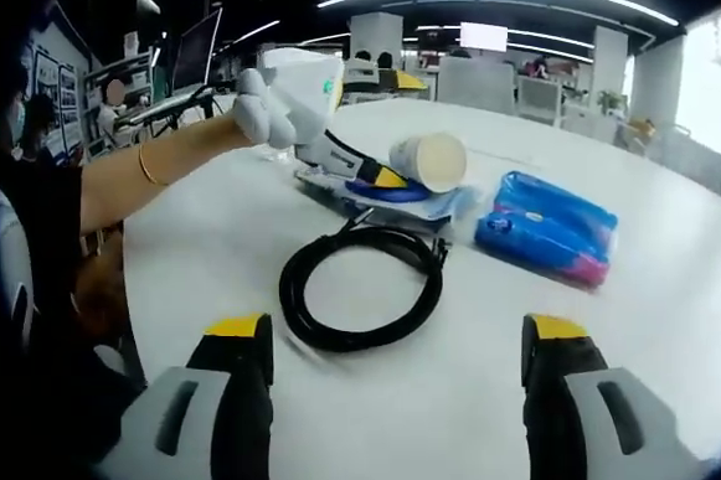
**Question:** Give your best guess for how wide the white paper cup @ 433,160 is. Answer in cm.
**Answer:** about 6.0 cm

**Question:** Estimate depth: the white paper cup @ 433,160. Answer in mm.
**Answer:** about 285 mm

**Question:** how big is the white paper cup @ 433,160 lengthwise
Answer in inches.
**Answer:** about 3.6 in

